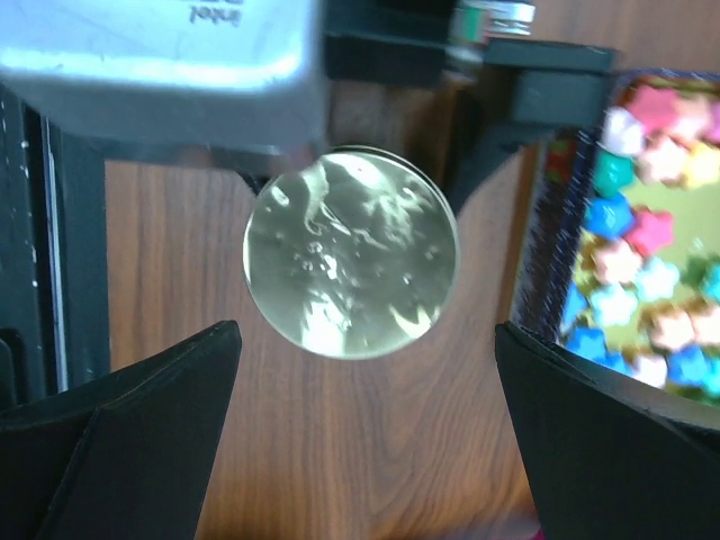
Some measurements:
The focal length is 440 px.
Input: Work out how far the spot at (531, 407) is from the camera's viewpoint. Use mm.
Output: 116 mm.
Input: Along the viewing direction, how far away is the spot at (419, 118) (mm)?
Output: 219 mm.
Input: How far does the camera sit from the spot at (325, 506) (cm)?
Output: 29.9 cm.
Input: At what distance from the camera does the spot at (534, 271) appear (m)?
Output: 0.224 m.
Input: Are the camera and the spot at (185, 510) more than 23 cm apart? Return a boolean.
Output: False
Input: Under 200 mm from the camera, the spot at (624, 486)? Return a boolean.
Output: True
